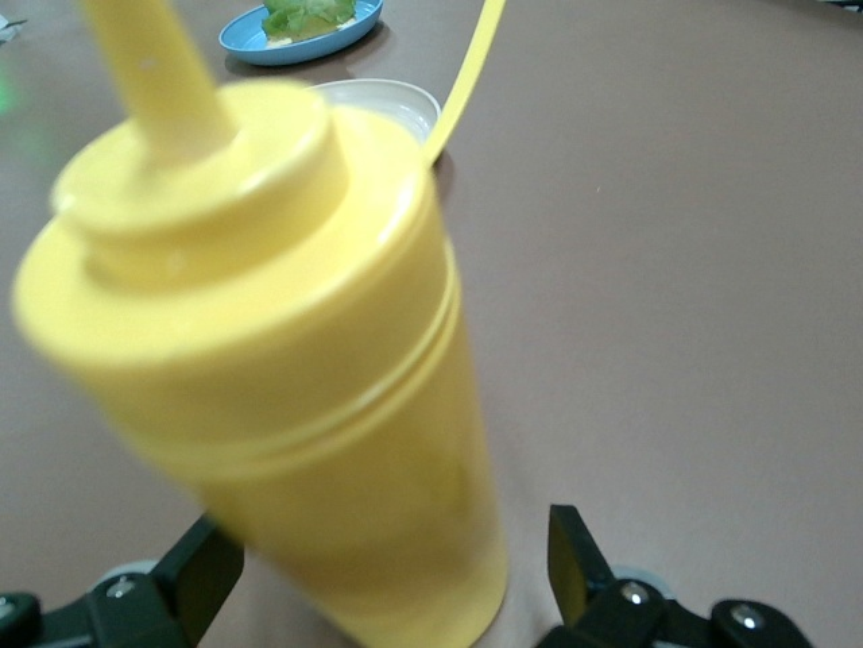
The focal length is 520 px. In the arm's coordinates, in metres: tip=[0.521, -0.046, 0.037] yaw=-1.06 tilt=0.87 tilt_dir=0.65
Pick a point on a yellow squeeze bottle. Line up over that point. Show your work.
Yellow squeeze bottle: pixel (237, 276)
Where the gripper would land: (400, 516)
Offset right in the image ≈ 0.007 m (measured in the arm's xy plane; from this camera angle, the point appears left of the landing spot)
Offset up in the image ≈ -0.020 m (measured in the arm's xy plane; from this camera angle, the point appears above the landing spot)
Image right, in the arm's axes = (cos(yaw), sin(yaw)) = (cos(-1.06), sin(-1.06)) = (0.489, -0.872)
Image up, in the arm's axes = (-sin(yaw), cos(yaw)) = (0.872, 0.489)
Move = offset right × image right + offset up × image up = 0.007 × (0.489, -0.872) + (-0.020) × (0.872, 0.489) = (-0.014, -0.016) m
Goal = tip + move = (0.521, -0.046) + (-0.014, -0.016) = (0.507, -0.062) m
Length of the move = √((-0.014)² + (-0.016)²) = 0.021 m
Lined up to begin with (within 0.02 m)? 0.021 ≥ 0.02, so no
